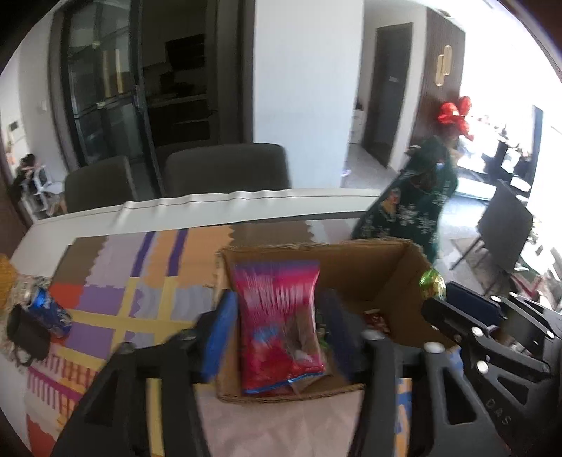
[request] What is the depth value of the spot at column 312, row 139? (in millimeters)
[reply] 1211
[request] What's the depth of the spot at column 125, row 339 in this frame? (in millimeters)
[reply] 258
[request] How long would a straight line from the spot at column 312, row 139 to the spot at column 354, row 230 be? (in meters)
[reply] 1.000
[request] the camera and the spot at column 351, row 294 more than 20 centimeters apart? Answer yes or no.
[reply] yes
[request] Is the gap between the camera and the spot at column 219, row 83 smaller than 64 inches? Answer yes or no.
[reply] yes
